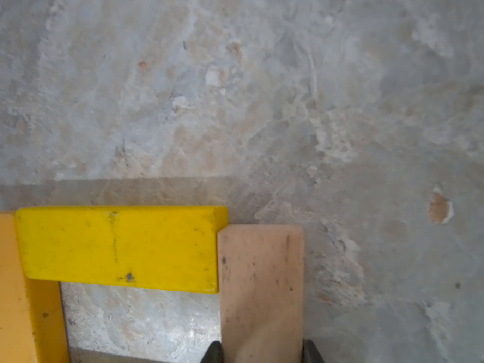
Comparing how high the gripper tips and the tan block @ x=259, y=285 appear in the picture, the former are lower.
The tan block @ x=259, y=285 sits 81mm from the camera.
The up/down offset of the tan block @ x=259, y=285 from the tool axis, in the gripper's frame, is 32mm up.
